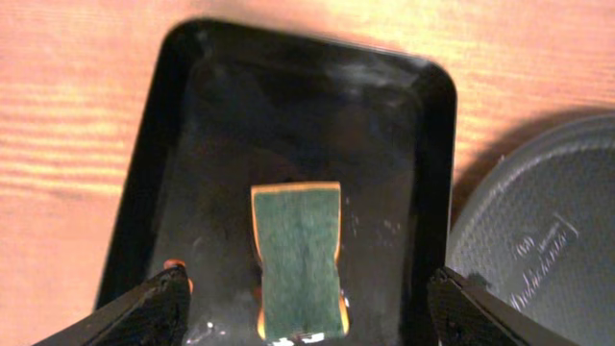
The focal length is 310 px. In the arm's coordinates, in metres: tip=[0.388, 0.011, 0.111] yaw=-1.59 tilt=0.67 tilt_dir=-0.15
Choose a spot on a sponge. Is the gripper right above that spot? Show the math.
Sponge: pixel (299, 254)
Spot straight below the gripper: (291, 262)
Offset right in the image: about 0.004 m
Offset up in the image: about 0.004 m
Image right, in the arm's axes = (cos(yaw), sin(yaw)) = (cos(-1.59), sin(-1.59)) = (-0.019, -1.000)
Image up, in the arm's axes = (-sin(yaw), cos(yaw)) = (1.000, -0.019)
Move = offset right * image right + offset up * image up = 0.004 * (-0.019, -1.000) + 0.004 * (1.000, -0.019) = (0.004, -0.004) m
New position = tip + move = (0.388, 0.011) + (0.004, -0.004) = (0.392, 0.007) m
Distance to move = sqrt(0.004^2 + (-0.004)^2) = 0.006 m
Lined up (within 0.02 m)? 0.006 < 0.02, so yes
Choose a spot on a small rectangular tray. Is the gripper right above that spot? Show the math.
Small rectangular tray: pixel (193, 144)
Spot straight below the gripper: (291, 262)
Offset right in the image: about -0.070 m
Offset up in the image: about 0.078 m
Image right, in the arm's axes = (cos(yaw), sin(yaw)) = (cos(-1.59), sin(-1.59)) = (-0.019, -1.000)
Image up, in the arm's axes = (-sin(yaw), cos(yaw)) = (1.000, -0.019)
Move = offset right * image right + offset up * image up = -0.070 * (-0.019, -1.000) + 0.078 * (1.000, -0.019) = (0.079, 0.069) m
New position = tip + move = (0.388, 0.011) + (0.079, 0.069) = (0.467, 0.080) m
Distance to move = sqrt(0.079^2 + 0.069^2) = 0.105 m
Lined up (within 0.02 m)? 0.105 >= 0.02, so no
